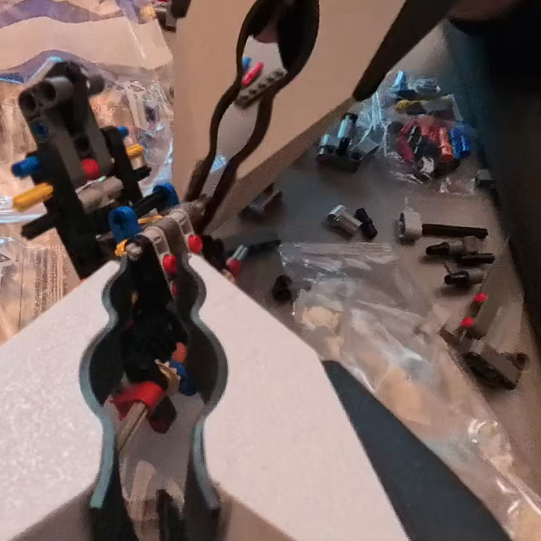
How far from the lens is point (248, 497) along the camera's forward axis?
0.068 metres

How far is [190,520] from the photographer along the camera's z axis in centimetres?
7.5

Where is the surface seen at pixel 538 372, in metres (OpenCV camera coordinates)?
(0.108, 0.046, 0.244)

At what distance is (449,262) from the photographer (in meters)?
0.269

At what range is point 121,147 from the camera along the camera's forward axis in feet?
0.532

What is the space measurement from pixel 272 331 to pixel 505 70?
284 millimetres

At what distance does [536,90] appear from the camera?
1.063 feet

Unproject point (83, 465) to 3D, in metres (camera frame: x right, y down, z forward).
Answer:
(-0.028, 0.029, 0.067)

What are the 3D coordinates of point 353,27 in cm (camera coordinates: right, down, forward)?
(2.1, -7.2, 17.1)

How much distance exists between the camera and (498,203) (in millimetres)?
302

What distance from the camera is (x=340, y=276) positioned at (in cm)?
24.8

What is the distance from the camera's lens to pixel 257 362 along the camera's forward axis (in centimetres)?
9.5

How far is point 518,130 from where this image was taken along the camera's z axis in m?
0.307
